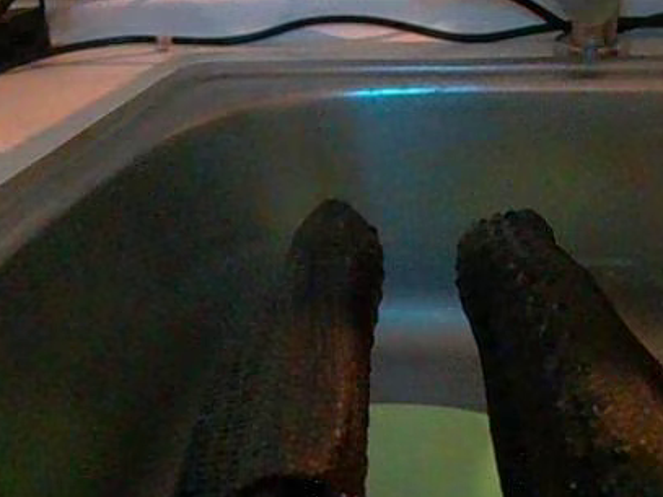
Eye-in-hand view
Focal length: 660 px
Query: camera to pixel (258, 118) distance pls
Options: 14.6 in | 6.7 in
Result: 14.6 in
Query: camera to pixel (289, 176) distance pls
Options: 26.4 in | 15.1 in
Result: 15.1 in
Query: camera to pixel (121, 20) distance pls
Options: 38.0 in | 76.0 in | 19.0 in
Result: 19.0 in
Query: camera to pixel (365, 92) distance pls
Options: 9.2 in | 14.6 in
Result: 14.6 in
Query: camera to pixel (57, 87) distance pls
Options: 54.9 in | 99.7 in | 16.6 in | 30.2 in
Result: 16.6 in
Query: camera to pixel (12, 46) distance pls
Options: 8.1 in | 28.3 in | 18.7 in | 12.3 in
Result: 18.7 in
